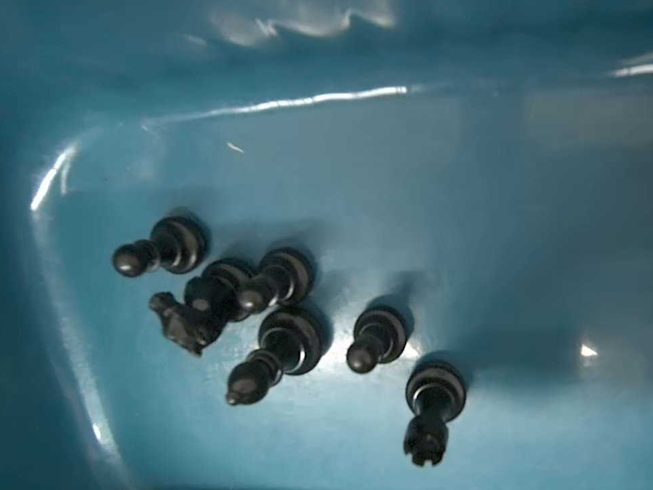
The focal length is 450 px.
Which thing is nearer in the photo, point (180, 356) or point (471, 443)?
point (471, 443)

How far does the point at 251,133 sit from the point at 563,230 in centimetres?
8.8

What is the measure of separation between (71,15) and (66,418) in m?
0.126

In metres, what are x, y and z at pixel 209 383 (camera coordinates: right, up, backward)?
(-0.036, -0.043, -0.159)

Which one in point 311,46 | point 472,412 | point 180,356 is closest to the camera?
point 311,46

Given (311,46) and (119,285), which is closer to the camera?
(311,46)

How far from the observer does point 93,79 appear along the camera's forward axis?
127mm

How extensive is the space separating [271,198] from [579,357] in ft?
0.318

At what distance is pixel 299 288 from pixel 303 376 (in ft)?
0.100

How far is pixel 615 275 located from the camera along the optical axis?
10.6 cm

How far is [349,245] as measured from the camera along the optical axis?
13.1cm

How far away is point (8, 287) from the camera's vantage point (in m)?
0.161

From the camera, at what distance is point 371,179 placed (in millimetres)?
125

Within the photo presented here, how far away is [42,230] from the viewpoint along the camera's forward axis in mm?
164

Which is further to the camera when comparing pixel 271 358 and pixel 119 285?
pixel 119 285

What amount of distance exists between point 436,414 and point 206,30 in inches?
3.98

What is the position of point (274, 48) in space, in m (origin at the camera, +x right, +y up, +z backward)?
(-0.010, 0.040, -0.109)

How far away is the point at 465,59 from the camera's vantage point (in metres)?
0.106

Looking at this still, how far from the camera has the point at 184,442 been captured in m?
0.168

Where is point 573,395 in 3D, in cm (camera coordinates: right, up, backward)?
(7.1, -4.0, -11.6)

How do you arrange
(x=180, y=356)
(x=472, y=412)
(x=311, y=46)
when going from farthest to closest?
(x=180, y=356) > (x=472, y=412) > (x=311, y=46)

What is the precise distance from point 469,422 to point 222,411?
82 millimetres

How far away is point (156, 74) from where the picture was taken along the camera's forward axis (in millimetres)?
125
